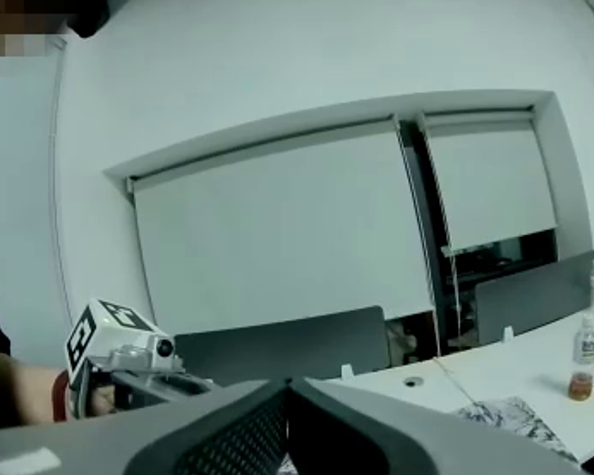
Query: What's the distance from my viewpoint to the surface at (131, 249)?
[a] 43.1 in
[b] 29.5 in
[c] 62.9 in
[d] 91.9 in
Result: a
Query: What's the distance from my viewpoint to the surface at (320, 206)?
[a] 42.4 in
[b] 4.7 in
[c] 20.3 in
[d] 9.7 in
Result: a
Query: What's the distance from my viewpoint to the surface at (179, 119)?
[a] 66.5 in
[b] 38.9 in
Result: b
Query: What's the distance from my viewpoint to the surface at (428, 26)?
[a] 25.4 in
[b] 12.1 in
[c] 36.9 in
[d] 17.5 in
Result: c
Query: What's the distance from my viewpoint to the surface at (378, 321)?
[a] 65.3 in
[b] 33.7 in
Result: b
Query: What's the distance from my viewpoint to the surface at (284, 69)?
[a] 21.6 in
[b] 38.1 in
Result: b
